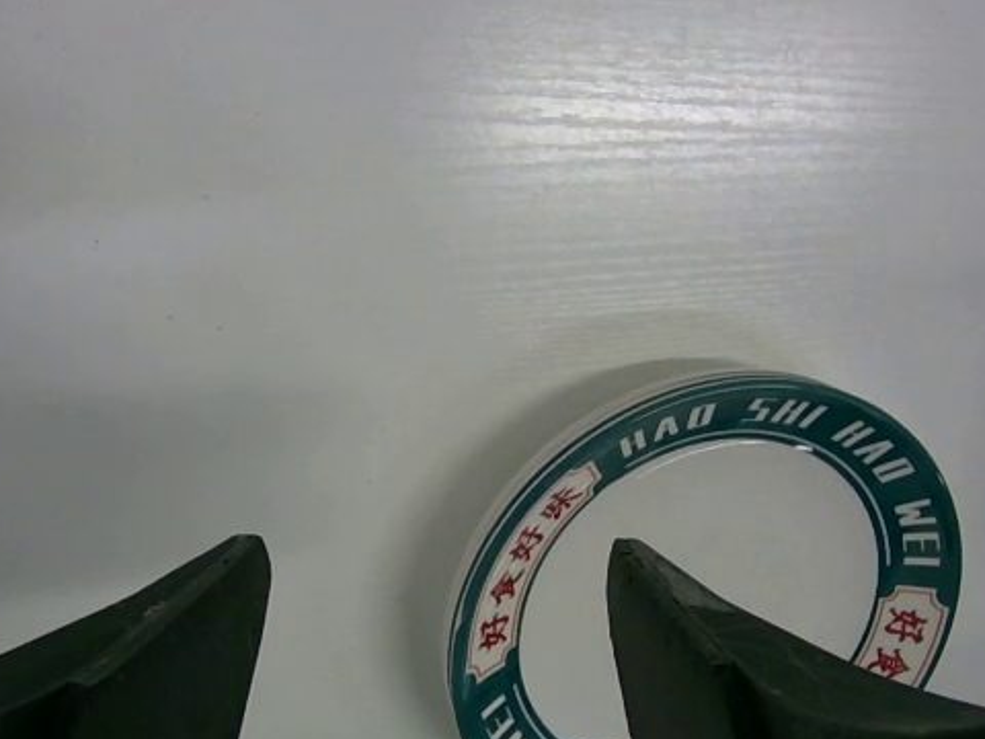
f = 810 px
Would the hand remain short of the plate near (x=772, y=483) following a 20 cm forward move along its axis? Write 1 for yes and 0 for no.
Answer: 0
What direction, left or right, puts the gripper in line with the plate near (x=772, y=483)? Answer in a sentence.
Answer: Relative to my fingers, the plate near (x=772, y=483) is on my right.
